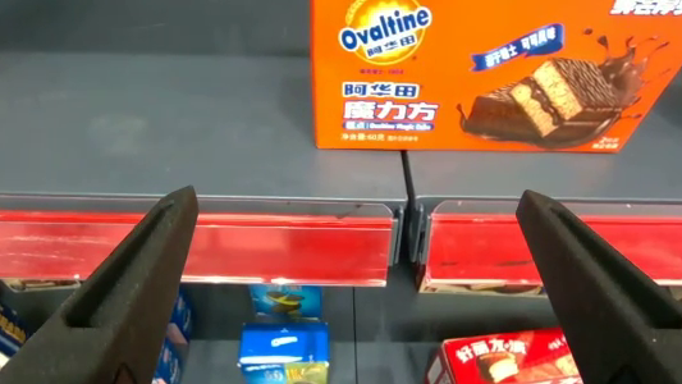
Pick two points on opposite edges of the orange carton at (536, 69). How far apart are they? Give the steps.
Real span: about 17.5 cm
Endpoints: (312, 69), (680, 69)
Span in the image = 680 - 312 = 368 px
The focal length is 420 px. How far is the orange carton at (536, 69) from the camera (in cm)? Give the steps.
Distance from the camera = focal length * real span / span in the image = 420 * 17.5 / 368 = 20.0 cm
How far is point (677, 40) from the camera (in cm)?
18.7
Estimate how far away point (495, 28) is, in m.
0.185
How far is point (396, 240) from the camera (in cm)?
22.3
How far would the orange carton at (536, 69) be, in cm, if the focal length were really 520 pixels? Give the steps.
Distance from the camera = focal length * real span / span in the image = 520 * 17.5 / 368 = 24.7 cm
